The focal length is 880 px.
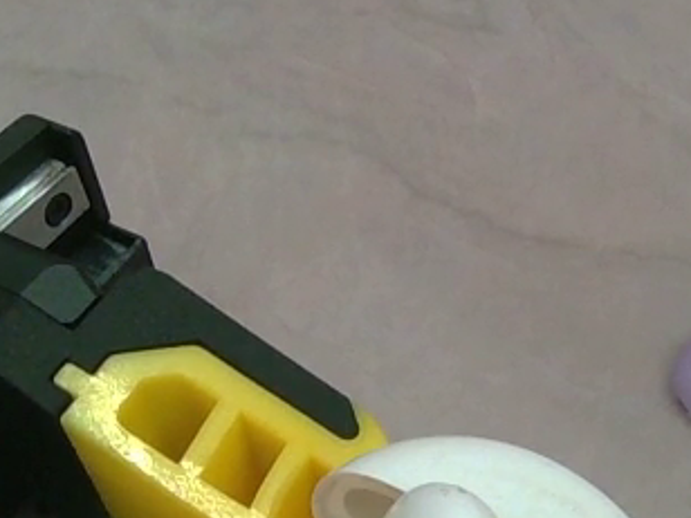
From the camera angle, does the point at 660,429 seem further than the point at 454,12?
No

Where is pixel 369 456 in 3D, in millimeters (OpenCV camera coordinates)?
(3, 23, 101)

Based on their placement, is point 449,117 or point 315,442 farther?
point 449,117

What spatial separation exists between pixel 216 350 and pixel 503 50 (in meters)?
0.443

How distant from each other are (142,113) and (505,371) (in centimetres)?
26.5

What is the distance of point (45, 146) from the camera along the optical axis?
0.148m

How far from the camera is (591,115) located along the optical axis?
0.500m

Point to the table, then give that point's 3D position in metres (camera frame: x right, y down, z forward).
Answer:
(618,1), at (0.170, -0.160, 0.536)

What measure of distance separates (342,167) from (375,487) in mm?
414

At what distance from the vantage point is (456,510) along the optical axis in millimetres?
80

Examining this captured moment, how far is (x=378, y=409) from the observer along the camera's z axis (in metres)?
0.437

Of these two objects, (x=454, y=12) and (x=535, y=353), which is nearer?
(x=535, y=353)

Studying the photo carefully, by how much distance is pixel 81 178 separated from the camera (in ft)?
0.495

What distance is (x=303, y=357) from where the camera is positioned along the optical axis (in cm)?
45.4

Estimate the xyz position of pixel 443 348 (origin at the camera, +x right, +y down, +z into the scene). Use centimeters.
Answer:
(5.0, 4.6, 44.7)

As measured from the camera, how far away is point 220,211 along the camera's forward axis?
0.499 metres

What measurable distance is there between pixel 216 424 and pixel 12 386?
2.6cm

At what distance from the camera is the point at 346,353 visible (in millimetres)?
453
